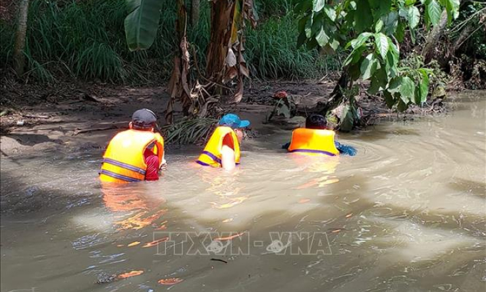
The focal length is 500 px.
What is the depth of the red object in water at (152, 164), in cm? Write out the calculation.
Edges: (150, 149), (151, 180)
Real span ≈ 30.8 cm
Span in the image = sqrt((151 - 150)^2 + (180 - 149)^2) = 31 px
Depth = focal length * real span / span in the image = 500 * 30.8 / 31 = 496.8 cm
